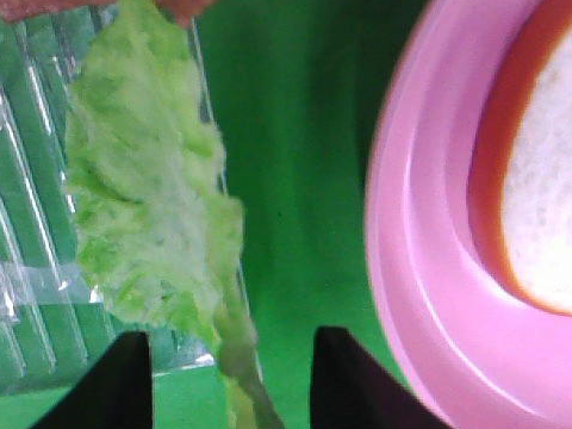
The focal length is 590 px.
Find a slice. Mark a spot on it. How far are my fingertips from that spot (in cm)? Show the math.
Where the fingertips would meet: at (227, 371), depth ≈ 12.1 cm
Slice: at (541, 165), depth ≈ 15.1 cm
Ahead = object depth - fingertip depth = 15.1 - 12.1 = 3.0 cm
Right of the fingertips ≈ 8.0 cm
Down from the fingertips ≈ -4.5 cm
Total distance = √(ahead² + right² + down²) = √(3.0² + 8.0² + (-4.5)²) = 9.7 cm
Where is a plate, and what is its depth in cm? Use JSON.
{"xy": [514, 373], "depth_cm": 18.6}
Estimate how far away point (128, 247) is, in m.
0.185
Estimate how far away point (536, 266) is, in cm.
16.0
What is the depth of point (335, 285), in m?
0.190
